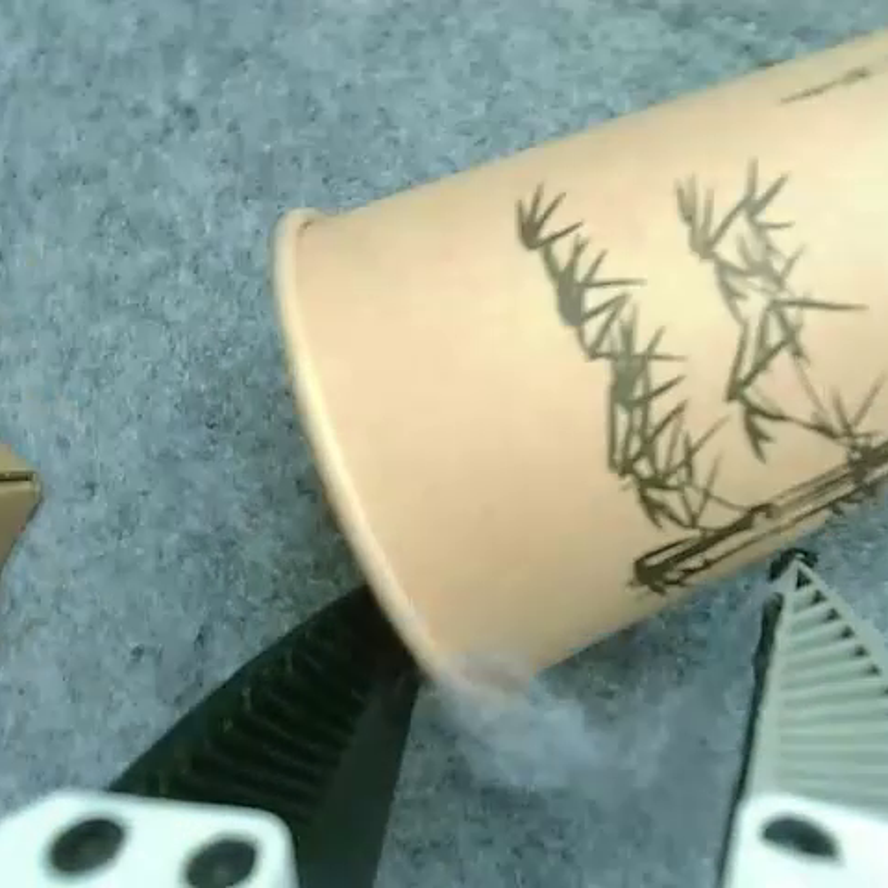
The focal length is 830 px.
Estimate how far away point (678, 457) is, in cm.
8.7
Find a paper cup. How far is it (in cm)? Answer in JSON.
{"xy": [657, 354], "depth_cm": 8.5}
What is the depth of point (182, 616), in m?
0.17
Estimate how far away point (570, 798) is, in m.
0.15
